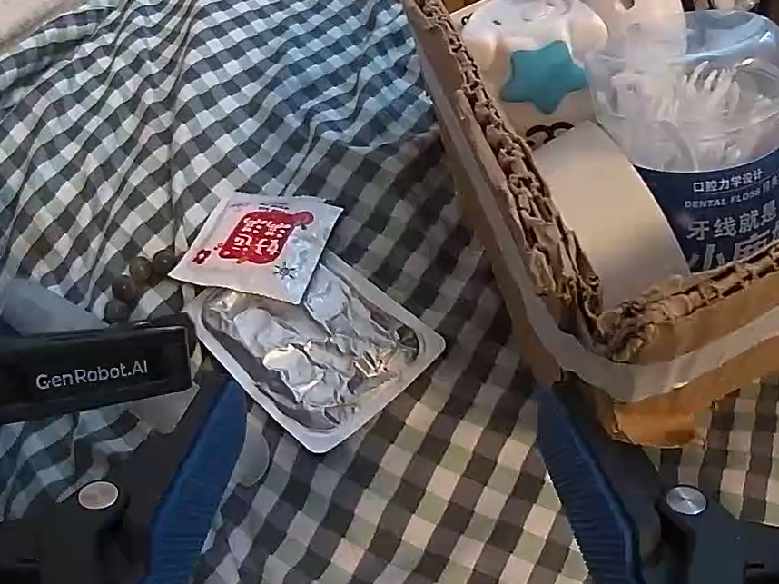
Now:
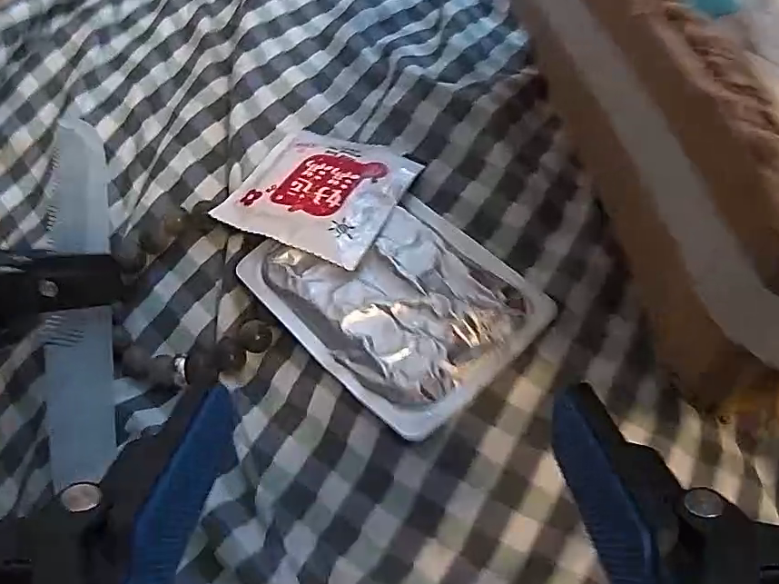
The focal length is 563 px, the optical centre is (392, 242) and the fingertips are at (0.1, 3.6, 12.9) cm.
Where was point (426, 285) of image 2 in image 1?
[333, 327]
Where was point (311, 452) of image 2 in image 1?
[246, 468]
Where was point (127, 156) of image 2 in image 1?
[84, 219]
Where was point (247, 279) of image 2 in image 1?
[193, 321]
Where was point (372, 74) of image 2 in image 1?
[295, 139]
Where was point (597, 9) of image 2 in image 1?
[451, 103]
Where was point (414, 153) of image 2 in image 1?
[335, 203]
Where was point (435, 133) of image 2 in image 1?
[346, 193]
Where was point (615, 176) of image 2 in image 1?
[486, 231]
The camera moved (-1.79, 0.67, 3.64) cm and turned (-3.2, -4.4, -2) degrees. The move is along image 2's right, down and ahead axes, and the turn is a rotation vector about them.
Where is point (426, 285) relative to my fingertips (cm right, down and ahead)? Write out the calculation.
In image 1: (333, 327)
Lens distortion: small
Corrected for the turn = (333, 327) rotated by (3.2, 4.4, 2) degrees = (374, 293)
Disparity in x = 374 - 426 = -52 px
Pixels from centre = 374 - 392 = -18 px
Depth = (focal length · move right - pixels from centre · move ahead) / disparity = (563 · (-1.79) - (-18) · 3.64) / (-52) = (-1007.77 - (-65.52)) / (-52) = -942.25 / (-52) = 18.1 cm
Right of the camera = (x - centre x) · depth / focal length = (426 - 392) · 18.1 / 563 = 1.1 cm
Down from the camera = (y - centre y) · depth / focal length = (285 - 242) · 18.1 / 563 = 1.4 cm
From the fingertips = (right, down, depth) - fingertips = (1.1, 1.4, 18.1) - (0.1, 3.6, 12.9) = (1.0, -2.2, 5.2) cm
Would closing now pinch that exact spot? no
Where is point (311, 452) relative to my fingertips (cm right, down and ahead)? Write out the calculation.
In image 1: (246, 468)
Lens distortion: too large to triangulate
Estimated depth ≈ 16.7 cm
Right of the camera ≈ -2.5 cm
Down from the camera ≈ 6.6 cm
From the fingertips = (right, down, depth) - fingertips = (-2.5, 6.6, 16.7) - (0.1, 3.6, 12.9) = (-2.6, 3.0, 3.8) cm
Would closing now pinch that exact spot? no
